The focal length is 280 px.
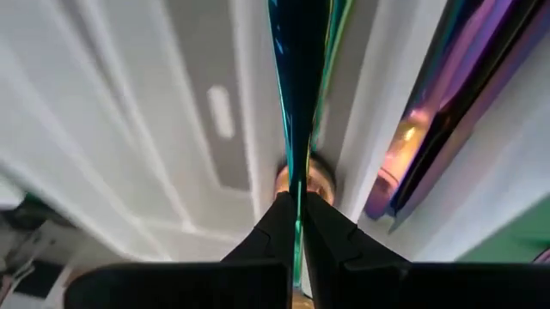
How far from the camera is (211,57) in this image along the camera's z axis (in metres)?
0.155

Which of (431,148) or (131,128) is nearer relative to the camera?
(431,148)

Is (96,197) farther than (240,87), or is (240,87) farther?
(96,197)

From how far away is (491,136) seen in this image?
13.1 cm

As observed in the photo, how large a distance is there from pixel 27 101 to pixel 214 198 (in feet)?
0.493

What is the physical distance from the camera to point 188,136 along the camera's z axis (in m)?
0.210

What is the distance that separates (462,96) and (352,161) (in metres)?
0.066

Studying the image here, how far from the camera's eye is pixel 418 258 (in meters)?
0.202

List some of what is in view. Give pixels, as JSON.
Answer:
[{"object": "thin teal handle", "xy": [299, 102]}]

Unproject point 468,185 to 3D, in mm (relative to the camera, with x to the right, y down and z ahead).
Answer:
(102, 15, 148)

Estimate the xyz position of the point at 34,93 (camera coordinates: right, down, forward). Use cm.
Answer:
(-17.2, -4.5, 19.5)

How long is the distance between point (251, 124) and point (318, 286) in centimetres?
12.4

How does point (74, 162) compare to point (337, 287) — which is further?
point (74, 162)

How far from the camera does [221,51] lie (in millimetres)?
151

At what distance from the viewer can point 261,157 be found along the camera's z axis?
0.203 meters

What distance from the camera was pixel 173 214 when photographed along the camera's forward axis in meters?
0.248

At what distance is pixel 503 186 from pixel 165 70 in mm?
190

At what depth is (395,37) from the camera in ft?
0.360
